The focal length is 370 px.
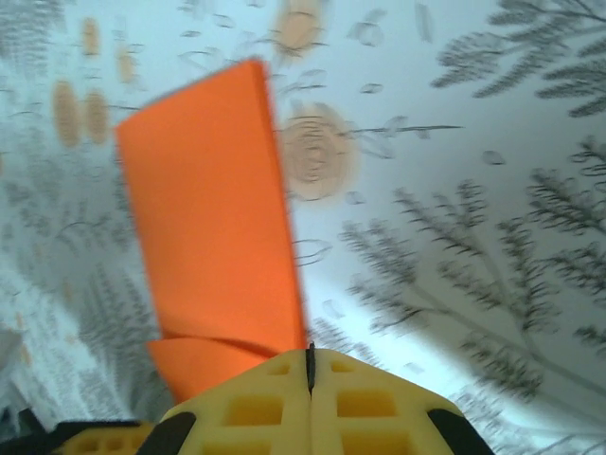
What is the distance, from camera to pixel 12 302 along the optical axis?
0.39m

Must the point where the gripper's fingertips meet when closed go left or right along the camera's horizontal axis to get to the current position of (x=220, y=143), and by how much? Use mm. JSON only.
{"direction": "left", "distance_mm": 33}

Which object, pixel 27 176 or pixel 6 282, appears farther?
pixel 6 282

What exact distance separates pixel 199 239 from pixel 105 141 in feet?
0.29

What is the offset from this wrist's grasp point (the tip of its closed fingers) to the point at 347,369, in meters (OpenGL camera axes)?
(0.008, 0.005, 0.015)

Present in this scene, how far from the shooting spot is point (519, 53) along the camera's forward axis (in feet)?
0.25

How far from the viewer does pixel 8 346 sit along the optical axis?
0.14 m

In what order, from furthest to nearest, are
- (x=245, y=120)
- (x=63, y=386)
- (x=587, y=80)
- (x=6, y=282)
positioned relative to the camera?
(x=6, y=282) > (x=63, y=386) > (x=245, y=120) > (x=587, y=80)

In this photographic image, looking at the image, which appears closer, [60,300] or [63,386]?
[60,300]

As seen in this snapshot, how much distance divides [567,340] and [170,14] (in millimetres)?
168

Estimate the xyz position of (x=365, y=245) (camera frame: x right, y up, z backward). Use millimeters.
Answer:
(17, -5, -107)

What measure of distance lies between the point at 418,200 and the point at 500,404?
2.14 inches

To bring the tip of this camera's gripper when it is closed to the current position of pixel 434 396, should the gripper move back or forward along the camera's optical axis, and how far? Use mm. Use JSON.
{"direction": "back", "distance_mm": 27}

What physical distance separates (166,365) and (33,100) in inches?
8.05

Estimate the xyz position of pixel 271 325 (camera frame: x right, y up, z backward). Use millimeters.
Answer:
(-13, -36, -137)

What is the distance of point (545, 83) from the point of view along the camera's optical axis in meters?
0.07

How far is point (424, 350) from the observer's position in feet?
0.33

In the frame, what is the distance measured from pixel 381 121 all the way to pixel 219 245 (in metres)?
0.08

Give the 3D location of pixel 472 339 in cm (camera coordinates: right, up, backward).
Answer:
(4.2, -2.8, -9.2)

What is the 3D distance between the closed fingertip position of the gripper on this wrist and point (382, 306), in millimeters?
28

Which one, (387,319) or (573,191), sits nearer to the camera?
(573,191)

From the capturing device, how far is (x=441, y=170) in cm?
9.0

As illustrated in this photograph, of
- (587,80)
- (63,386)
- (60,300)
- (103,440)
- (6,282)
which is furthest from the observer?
(6,282)

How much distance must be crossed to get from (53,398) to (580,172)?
1.456 ft

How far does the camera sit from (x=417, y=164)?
94mm

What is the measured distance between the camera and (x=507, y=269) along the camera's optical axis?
85 millimetres

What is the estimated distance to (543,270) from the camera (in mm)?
80
